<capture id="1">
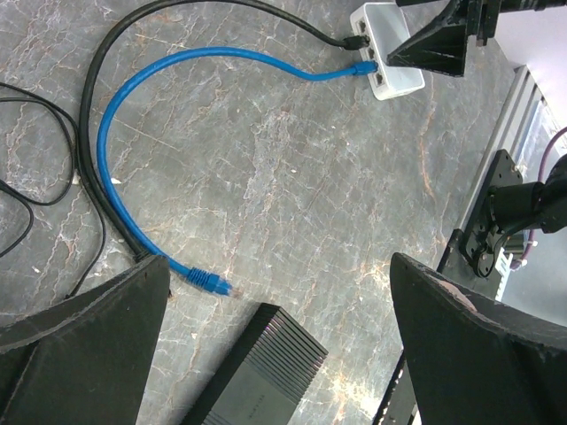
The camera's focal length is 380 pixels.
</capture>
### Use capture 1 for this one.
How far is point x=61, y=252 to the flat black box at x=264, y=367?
approx 16.5 centimetres

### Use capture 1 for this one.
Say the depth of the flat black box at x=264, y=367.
29.2 centimetres or so.

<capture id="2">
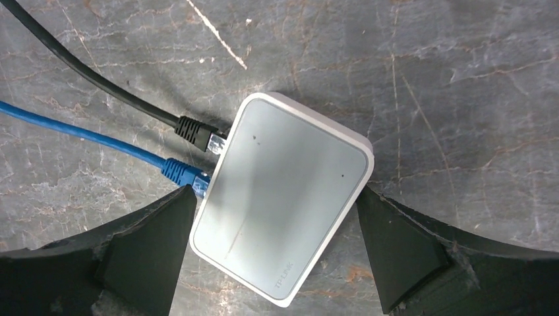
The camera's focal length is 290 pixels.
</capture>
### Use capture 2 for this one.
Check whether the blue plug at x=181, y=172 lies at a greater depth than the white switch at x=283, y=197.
Yes

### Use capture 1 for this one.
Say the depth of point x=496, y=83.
Point x=496, y=83 sits about 60.4 centimetres away.

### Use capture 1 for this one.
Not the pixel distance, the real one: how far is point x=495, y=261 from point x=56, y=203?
Just about 51.9 centimetres.

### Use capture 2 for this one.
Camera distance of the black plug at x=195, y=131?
Maybe 16.1 centimetres.

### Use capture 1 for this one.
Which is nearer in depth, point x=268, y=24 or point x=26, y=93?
Pretty sure it's point x=26, y=93.

